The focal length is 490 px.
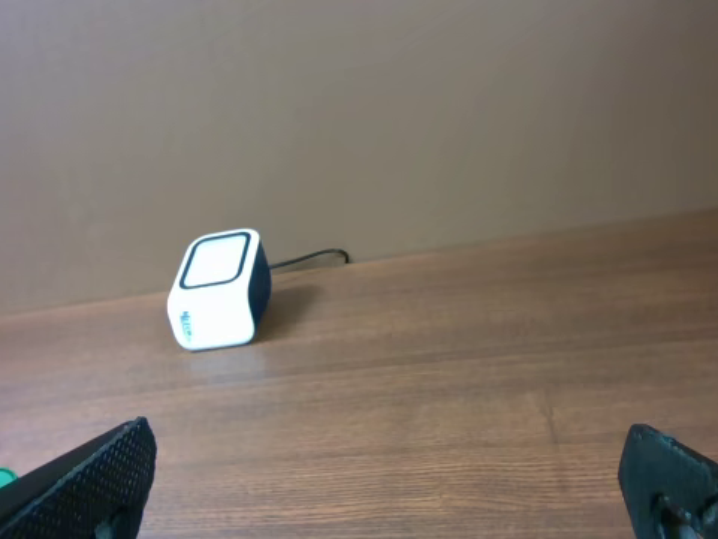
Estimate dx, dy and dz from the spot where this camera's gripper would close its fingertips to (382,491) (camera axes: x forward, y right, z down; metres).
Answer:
(0.214, 0.010, 0.107)

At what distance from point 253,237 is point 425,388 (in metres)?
0.278

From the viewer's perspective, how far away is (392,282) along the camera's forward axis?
1.864 feet

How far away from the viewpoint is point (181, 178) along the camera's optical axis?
623mm

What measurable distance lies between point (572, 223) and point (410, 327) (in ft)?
0.875

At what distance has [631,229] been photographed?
1.804 feet

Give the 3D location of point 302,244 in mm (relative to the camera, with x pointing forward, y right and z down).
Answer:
(645, -72, -32)

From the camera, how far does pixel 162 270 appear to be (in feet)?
2.261

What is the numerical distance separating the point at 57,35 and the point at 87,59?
0.037 meters

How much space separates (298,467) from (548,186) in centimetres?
42.5

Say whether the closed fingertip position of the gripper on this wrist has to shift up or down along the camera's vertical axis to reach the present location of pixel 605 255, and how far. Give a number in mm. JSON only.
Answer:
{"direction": "up", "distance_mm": 50}

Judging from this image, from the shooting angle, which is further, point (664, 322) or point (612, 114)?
point (612, 114)

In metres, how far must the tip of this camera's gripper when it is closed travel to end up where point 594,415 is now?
0.282

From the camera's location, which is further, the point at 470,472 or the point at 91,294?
the point at 91,294

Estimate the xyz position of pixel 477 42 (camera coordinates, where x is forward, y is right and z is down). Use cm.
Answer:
(50.9, 12.8, -24.2)

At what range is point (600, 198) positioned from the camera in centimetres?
56.8

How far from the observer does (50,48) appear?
1.867 feet

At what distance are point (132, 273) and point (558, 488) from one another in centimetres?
61.6

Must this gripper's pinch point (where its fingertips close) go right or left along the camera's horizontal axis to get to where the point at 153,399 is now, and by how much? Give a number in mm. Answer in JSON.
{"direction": "left", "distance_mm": 196}

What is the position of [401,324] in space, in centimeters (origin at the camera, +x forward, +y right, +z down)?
(48.2, 4.3, 5.4)

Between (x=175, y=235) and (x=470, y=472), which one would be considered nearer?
(x=470, y=472)

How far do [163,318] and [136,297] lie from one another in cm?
11.0

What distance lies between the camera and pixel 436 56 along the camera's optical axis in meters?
0.520

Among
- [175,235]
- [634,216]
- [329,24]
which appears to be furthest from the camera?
[175,235]

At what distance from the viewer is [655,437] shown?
3.21 inches

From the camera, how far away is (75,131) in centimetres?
61.2

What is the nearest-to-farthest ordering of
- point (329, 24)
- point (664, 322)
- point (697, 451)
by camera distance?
point (697, 451), point (664, 322), point (329, 24)
